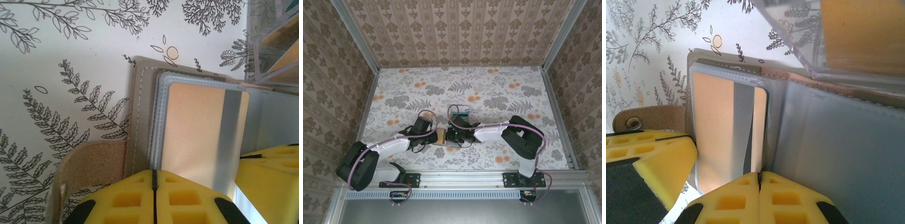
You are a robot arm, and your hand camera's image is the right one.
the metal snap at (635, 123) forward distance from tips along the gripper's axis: 4.4 cm
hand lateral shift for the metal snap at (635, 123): left: 8.7 cm
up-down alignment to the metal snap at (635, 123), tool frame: up: 1.0 cm
